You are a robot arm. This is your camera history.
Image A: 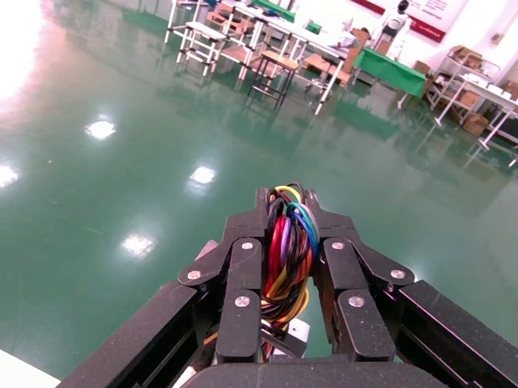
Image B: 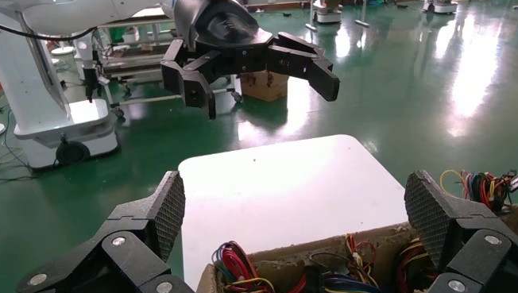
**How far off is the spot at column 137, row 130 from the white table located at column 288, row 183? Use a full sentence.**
Going straight from the white table located at column 288, row 183 to the spot at column 137, row 130 covers 2.17 metres.

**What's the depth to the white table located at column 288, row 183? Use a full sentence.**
The picture puts the white table located at column 288, row 183 at a depth of 0.93 metres.

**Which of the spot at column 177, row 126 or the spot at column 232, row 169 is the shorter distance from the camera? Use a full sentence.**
Looking at the spot at column 177, row 126 and the spot at column 232, row 169, what sits nearer the lens is the spot at column 232, row 169.

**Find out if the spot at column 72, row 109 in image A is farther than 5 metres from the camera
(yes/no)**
no

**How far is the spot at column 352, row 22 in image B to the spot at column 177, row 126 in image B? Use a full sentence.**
The estimated distance from the spot at column 177, row 126 in image B to the spot at column 352, row 22 in image B is 4.28 metres.

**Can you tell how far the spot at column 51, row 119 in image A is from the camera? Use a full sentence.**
Seen from the camera, the spot at column 51, row 119 in image A lies at a depth of 2.09 metres.

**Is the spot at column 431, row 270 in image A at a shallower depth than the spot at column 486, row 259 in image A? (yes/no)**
yes

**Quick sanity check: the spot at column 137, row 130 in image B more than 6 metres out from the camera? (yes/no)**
no

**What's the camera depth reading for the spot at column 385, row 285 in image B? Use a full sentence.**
Looking through the camera, the spot at column 385, row 285 in image B is about 0.42 metres away.

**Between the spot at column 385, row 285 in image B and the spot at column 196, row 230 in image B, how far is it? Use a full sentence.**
The distance separating the spot at column 196, row 230 in image B and the spot at column 385, row 285 in image B is roughly 0.48 metres.

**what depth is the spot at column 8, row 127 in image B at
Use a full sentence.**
The spot at column 8, row 127 in image B is at a depth of 3.01 metres.

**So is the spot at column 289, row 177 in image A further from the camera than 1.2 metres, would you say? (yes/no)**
yes

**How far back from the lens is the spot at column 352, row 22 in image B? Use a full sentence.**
From the lens, the spot at column 352, row 22 in image B is about 5.91 metres away.

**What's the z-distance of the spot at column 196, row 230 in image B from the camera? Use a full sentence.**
The distance from the camera to the spot at column 196, row 230 in image B is 0.79 metres.

